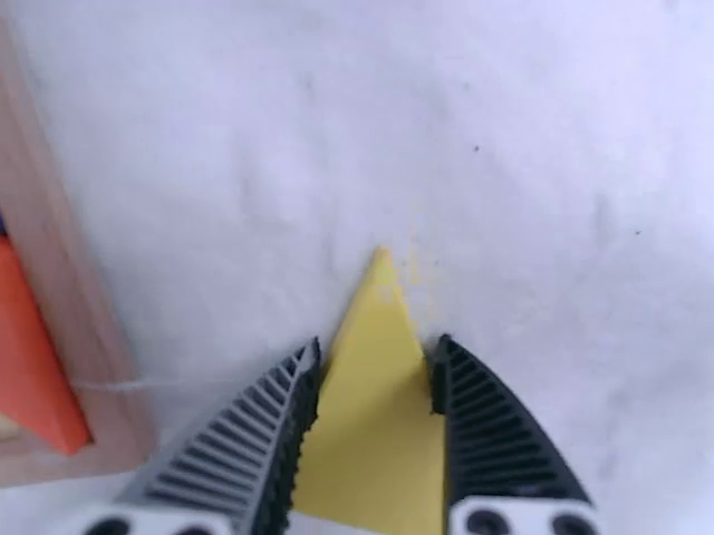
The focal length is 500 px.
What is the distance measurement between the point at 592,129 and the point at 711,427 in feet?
0.252

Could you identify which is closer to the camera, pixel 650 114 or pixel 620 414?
pixel 650 114

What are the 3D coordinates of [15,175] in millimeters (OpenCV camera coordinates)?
(-63, -17, 92)

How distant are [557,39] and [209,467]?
9.1 centimetres

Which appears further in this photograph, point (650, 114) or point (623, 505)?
point (623, 505)

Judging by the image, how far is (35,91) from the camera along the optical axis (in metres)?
0.087

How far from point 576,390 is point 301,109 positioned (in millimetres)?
83

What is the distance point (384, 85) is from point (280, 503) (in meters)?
0.073

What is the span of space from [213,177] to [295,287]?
1.04 inches

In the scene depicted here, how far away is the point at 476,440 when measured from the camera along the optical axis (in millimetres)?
90

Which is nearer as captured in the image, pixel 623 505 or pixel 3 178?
pixel 3 178

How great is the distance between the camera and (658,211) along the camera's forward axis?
0.310 feet

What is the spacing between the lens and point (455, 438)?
90 millimetres

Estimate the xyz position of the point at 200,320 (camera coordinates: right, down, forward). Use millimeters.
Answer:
(-33, 11, 106)

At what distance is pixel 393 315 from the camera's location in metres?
0.105

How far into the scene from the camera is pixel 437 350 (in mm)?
107

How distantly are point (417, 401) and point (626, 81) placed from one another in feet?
0.243

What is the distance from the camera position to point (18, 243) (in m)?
0.096

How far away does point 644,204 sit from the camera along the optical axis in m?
0.094

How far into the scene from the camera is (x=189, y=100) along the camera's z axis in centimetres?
8.8

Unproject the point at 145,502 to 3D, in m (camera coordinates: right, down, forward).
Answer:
(-0.033, 0.037, 0.080)
